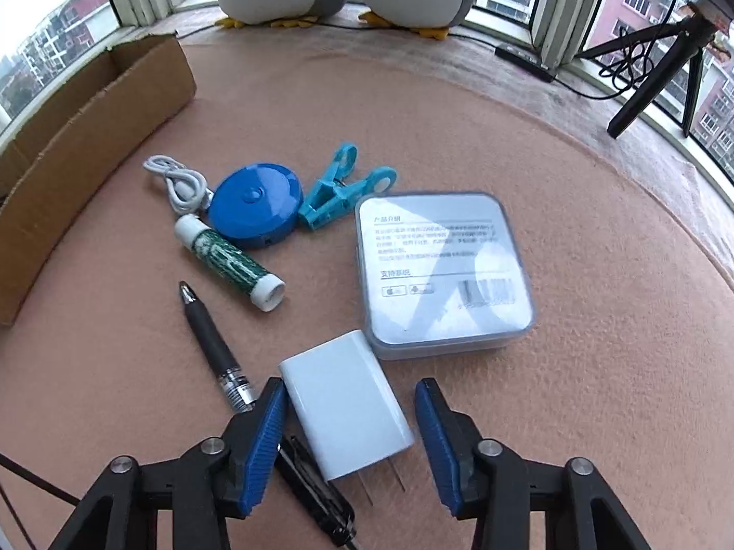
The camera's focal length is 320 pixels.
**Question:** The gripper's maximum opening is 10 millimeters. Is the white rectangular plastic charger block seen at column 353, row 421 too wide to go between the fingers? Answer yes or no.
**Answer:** Yes.

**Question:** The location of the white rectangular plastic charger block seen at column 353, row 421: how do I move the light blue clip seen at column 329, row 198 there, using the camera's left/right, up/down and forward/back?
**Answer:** Right 11 millimeters, down 92 millimeters and back 53 millimeters.

